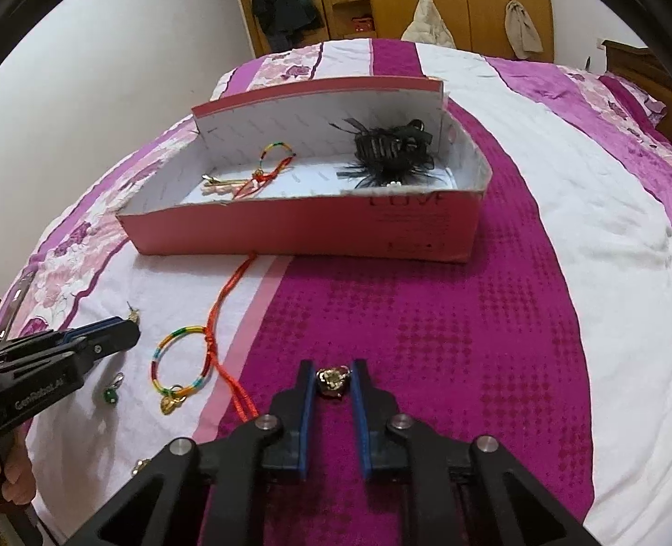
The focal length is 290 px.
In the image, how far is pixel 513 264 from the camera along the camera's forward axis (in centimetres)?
15.1

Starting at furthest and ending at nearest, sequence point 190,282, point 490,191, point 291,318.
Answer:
point 490,191, point 190,282, point 291,318

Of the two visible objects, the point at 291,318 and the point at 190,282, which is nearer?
the point at 291,318

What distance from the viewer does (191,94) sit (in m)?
1.746

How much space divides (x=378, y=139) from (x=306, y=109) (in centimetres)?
8.8

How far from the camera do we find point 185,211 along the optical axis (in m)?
0.162

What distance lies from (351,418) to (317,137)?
0.267m

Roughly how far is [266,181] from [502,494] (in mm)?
274

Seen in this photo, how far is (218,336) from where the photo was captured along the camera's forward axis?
144mm

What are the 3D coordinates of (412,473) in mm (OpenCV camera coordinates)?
(17, 43, 49)

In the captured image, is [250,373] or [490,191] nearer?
[250,373]

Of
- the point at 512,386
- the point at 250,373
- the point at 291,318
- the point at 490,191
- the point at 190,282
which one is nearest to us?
the point at 512,386

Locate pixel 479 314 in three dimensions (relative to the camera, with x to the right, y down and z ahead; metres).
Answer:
(0.074, 0.020, 0.131)

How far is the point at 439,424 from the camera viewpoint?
98mm

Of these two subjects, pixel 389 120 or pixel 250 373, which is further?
pixel 389 120

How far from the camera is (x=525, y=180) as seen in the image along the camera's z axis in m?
0.212

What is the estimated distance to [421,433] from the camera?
63 millimetres

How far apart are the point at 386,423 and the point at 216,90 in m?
1.308

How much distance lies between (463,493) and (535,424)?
6.5 cm

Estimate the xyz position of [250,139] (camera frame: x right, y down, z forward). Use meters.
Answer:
(-0.096, -0.153, 0.286)

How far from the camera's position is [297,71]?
33.36 inches

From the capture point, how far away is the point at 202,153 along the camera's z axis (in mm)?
291

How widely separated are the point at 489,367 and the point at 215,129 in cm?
33.8
